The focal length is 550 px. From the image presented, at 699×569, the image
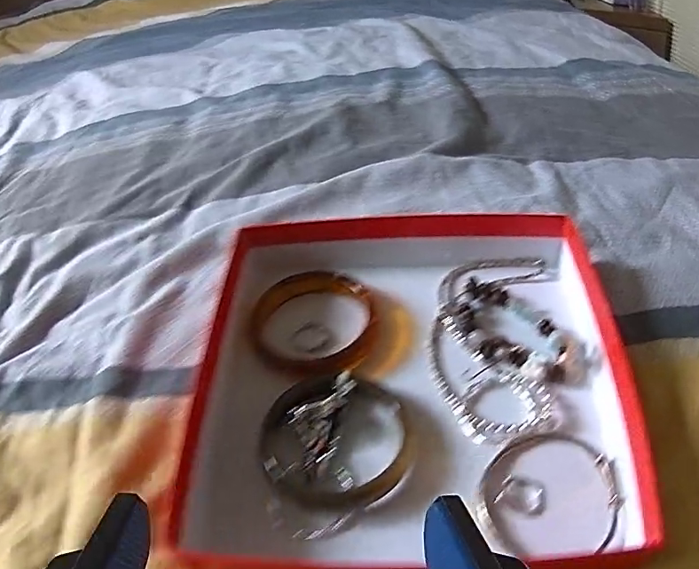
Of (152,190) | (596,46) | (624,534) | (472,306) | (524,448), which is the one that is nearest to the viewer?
(624,534)

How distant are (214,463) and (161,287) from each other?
155mm

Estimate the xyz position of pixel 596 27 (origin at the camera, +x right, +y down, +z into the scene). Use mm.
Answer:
(426, -448, 793)

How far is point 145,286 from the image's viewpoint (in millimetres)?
360

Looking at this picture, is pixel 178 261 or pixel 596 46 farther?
pixel 596 46

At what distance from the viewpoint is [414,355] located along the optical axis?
0.296 m

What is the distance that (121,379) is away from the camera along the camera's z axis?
0.959ft

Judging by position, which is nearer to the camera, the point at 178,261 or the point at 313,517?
the point at 313,517

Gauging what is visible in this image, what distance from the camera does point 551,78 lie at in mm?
595

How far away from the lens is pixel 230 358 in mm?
288

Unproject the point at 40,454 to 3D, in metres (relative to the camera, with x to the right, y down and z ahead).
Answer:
(-0.170, 0.091, 0.256)

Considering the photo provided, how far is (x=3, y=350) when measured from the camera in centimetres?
32.1

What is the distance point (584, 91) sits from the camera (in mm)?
561

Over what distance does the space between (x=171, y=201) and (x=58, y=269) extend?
4.42 inches

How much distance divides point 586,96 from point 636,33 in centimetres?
128.7

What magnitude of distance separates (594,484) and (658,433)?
45 millimetres

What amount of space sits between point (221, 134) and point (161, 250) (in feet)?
0.631

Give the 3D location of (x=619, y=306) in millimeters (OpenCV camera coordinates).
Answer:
(163, 9, 302)

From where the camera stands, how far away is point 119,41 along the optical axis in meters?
1.049

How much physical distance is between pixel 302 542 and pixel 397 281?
170mm

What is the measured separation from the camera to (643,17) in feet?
4.684

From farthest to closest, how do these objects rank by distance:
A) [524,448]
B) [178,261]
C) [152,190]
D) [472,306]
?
[152,190] → [178,261] → [472,306] → [524,448]

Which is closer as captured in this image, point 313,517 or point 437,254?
point 313,517
